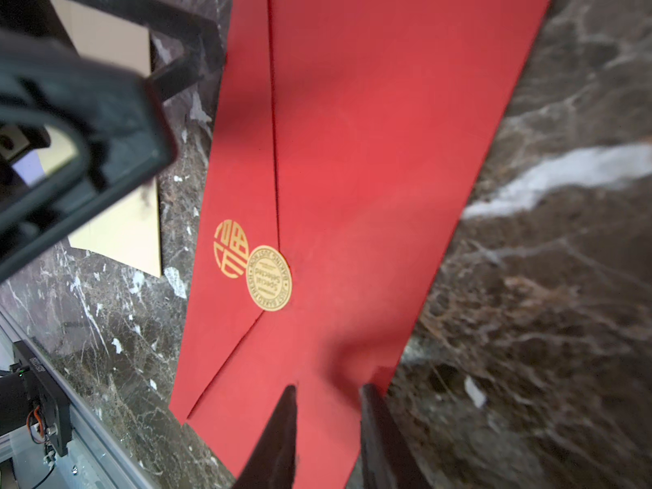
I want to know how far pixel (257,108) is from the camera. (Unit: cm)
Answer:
11.1 centimeters
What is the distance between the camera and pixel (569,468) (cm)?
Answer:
6.8 centimeters
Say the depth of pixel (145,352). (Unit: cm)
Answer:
19.2 centimeters
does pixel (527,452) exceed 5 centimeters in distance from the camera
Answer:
yes
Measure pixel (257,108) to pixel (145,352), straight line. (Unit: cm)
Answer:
17.7 centimeters
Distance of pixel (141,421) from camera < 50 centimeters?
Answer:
yes
